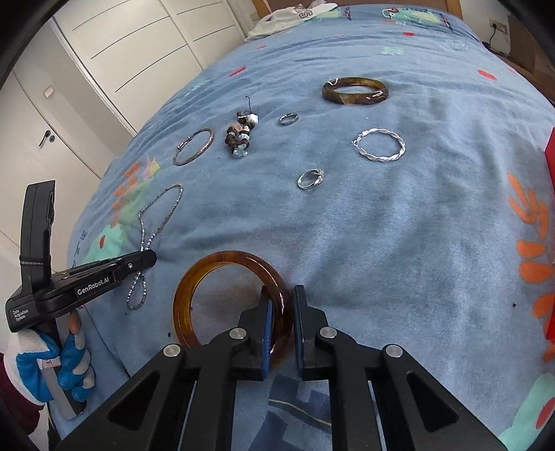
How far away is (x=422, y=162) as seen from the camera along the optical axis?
0.121m

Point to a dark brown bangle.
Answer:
(354,90)

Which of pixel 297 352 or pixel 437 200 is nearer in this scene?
pixel 297 352

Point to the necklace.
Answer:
(159, 215)

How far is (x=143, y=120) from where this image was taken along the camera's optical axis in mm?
900

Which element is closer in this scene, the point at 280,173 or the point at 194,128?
the point at 280,173

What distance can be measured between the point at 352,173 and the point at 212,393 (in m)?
0.146

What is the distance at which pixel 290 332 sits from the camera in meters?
0.108

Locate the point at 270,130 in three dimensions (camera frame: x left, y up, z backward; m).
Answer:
(0.013, 0.112, -0.205)

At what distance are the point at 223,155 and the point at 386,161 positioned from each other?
166 mm

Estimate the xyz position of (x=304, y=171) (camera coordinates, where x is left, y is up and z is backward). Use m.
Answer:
(-0.017, 0.050, -0.158)

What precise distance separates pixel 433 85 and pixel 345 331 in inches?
11.34

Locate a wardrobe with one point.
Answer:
(115,52)

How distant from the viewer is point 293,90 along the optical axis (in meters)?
0.232

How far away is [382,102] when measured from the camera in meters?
0.164

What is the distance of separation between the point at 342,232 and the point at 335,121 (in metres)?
0.115

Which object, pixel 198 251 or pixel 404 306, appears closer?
pixel 404 306

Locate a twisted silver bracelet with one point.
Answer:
(380,144)

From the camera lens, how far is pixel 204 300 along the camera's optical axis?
140 millimetres

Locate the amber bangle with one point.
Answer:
(208, 274)

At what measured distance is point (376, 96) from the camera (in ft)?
0.548

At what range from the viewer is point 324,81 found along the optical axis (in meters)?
0.222
